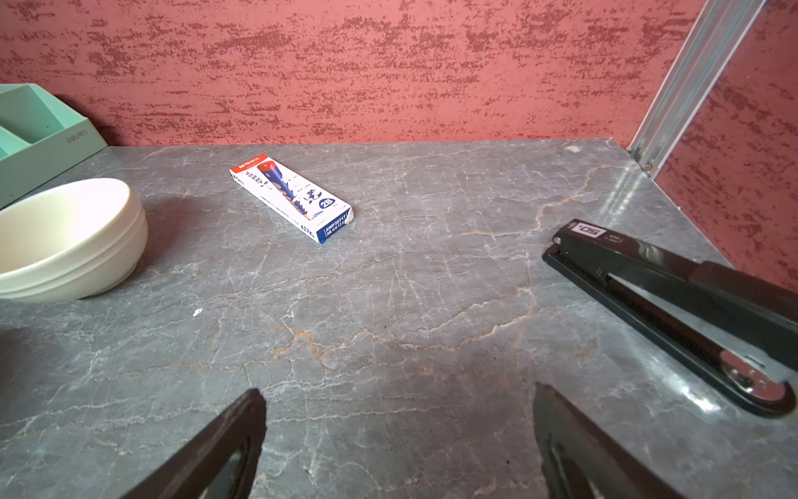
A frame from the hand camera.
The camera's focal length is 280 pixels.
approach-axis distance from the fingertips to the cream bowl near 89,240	123 mm
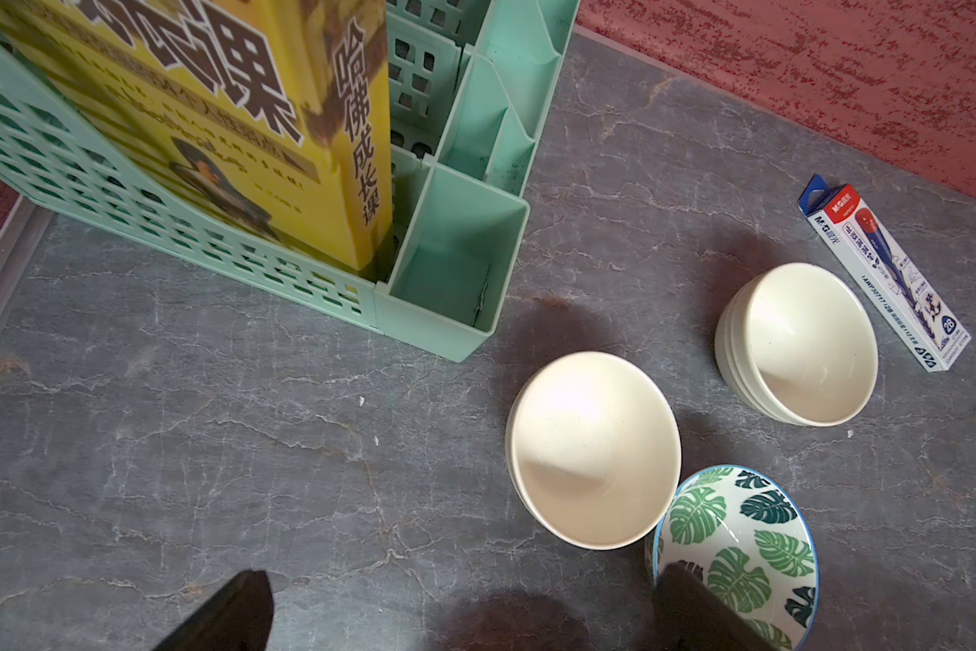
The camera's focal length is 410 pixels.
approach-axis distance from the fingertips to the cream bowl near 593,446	187 mm
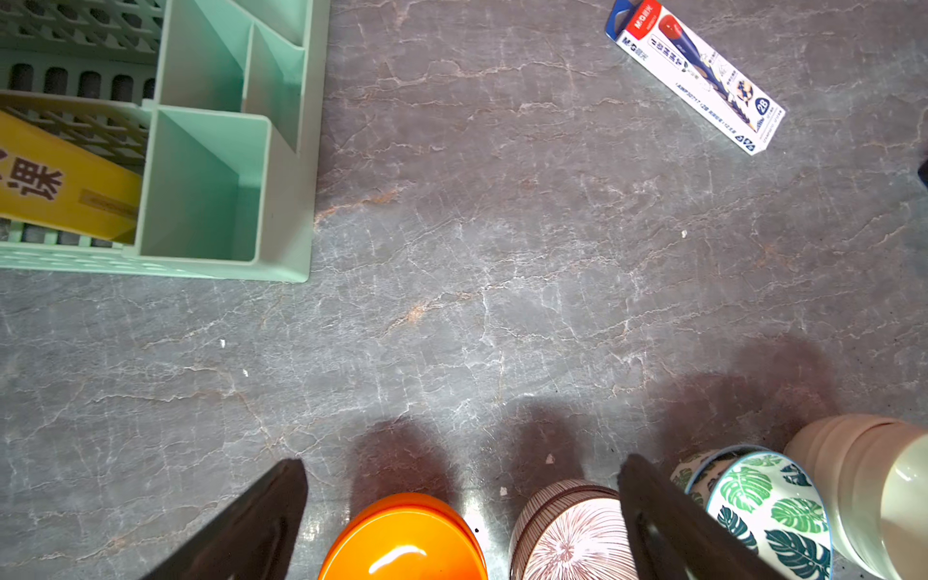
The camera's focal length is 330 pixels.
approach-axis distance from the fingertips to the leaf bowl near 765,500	106 mm
